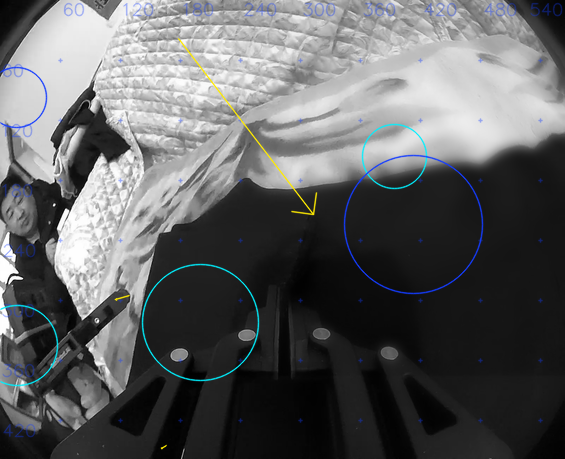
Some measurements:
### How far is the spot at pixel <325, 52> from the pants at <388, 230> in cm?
34.5

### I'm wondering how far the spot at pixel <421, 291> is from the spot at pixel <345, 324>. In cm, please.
4.1

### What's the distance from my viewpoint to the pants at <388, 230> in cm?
10.9

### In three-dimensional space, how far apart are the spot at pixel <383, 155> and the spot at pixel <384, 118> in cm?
5.4

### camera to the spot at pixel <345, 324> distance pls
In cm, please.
9.7

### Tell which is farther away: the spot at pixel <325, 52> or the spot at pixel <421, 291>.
spot at pixel <325, 52>

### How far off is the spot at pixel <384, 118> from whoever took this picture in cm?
16.4

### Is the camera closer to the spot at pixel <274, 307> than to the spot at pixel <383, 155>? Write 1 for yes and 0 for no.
1

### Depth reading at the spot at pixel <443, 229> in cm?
9.0

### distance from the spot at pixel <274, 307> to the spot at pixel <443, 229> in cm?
9.5

